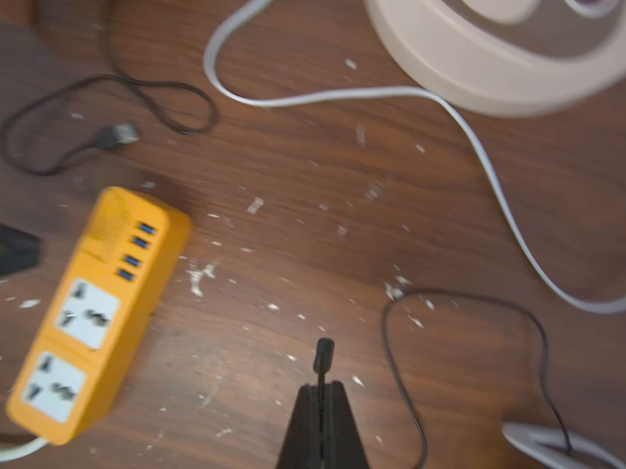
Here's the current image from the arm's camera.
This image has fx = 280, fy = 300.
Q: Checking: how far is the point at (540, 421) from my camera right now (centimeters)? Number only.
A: 19.8
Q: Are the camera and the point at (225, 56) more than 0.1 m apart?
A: yes
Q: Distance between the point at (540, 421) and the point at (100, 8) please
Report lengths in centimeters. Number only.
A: 44.6
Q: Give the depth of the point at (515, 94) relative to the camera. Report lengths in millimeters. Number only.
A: 191
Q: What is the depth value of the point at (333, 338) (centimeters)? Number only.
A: 20.7
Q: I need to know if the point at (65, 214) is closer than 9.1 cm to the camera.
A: no
